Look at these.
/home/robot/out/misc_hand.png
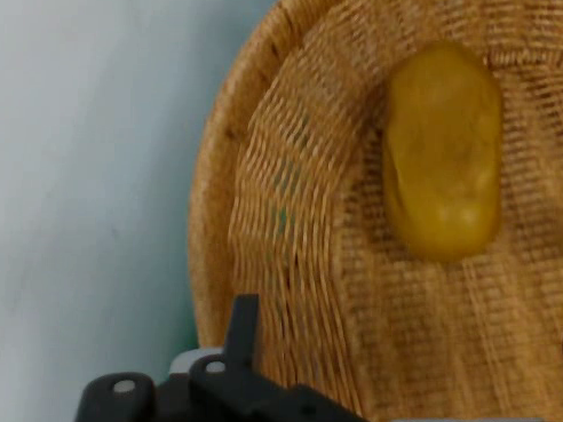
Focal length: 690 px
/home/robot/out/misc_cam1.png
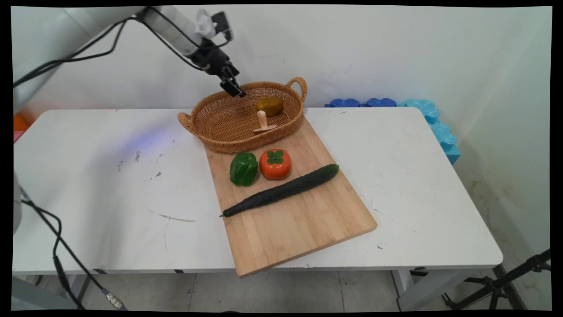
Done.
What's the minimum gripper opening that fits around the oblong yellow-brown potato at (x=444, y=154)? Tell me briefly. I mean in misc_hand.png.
4.4 cm wide.

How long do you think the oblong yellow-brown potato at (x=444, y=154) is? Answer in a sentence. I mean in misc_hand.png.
It's 8.8 cm long.

